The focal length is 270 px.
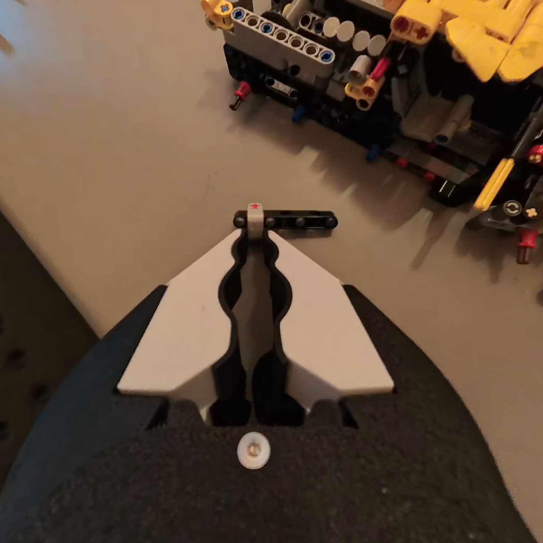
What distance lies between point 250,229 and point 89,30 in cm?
18.5

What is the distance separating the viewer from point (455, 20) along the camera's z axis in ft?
0.309

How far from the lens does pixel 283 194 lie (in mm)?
157

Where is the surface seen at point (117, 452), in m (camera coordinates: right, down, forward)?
(-0.028, 0.032, 0.049)

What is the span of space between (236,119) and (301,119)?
0.039 m

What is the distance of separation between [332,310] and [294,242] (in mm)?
73

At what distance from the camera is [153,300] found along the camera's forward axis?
0.088 m

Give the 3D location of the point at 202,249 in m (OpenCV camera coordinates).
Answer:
(-0.040, -0.013, 0.154)

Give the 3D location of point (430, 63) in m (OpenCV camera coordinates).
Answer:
(0.075, -0.099, 0.130)

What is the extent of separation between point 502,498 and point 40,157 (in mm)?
244

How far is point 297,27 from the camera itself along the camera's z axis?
144 mm

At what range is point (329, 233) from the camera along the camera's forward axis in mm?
154

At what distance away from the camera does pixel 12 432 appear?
0.124 m

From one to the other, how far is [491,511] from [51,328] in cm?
17.2

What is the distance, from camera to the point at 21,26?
17.5 centimetres

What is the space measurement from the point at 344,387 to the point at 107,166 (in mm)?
178

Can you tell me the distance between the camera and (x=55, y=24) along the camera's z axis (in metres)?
0.175

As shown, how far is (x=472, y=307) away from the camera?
0.147m
